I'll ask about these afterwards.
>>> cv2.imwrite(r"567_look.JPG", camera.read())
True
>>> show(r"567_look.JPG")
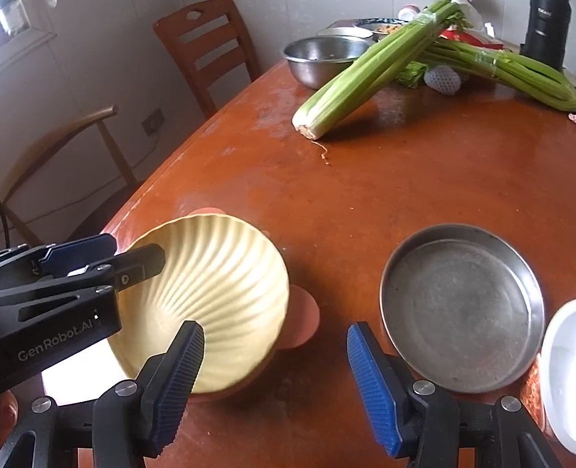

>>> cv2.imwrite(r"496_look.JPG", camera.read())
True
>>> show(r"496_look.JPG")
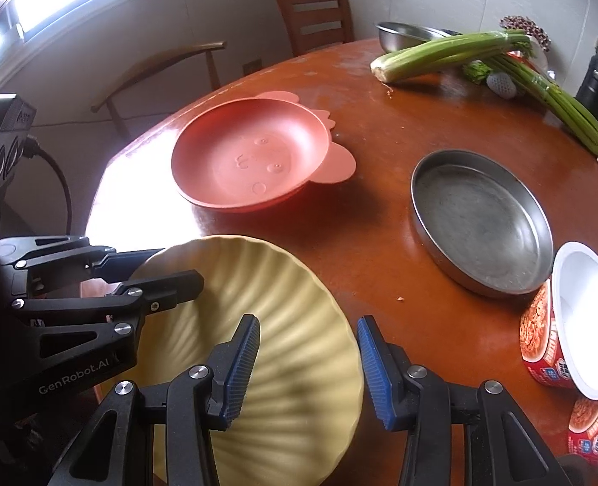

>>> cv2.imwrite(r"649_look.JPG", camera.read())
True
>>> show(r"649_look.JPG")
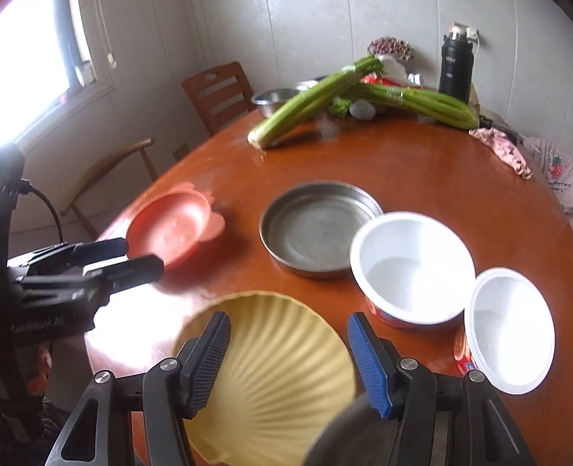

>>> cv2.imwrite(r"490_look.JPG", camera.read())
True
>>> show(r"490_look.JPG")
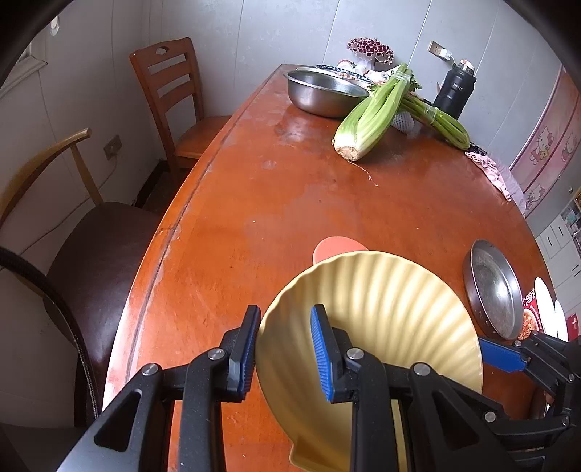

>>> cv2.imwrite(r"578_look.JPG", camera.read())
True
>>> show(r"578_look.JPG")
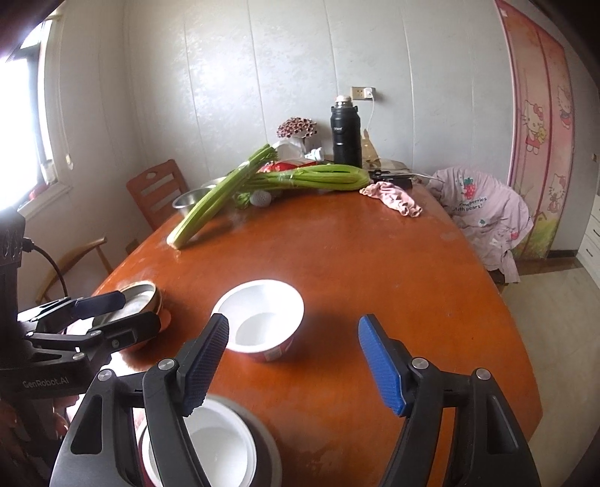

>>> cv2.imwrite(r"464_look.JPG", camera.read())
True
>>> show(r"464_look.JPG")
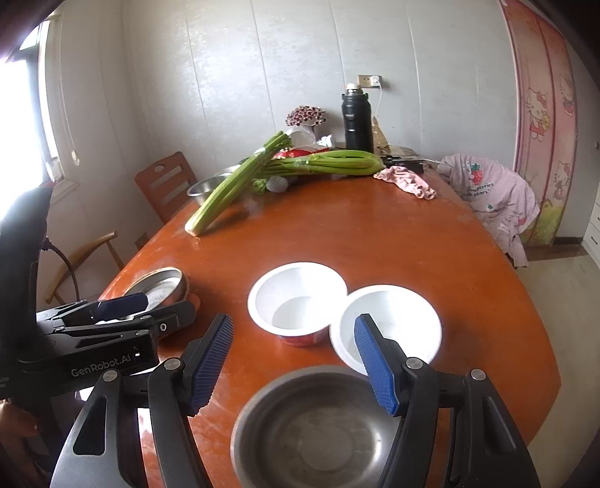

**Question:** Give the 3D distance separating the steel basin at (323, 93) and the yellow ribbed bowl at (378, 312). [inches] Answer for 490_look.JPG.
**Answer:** 13.5 in

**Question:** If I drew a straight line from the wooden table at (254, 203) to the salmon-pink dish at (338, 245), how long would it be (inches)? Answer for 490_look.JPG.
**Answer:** 3.7 in

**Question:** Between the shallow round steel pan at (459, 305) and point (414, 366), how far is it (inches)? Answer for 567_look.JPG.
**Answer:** 2.5 in

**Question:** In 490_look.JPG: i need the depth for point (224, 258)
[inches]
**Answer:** 6.7 in

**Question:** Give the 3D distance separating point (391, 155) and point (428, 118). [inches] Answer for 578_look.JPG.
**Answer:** 12.3 in

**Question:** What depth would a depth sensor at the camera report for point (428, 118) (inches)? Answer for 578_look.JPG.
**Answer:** 36.2 in

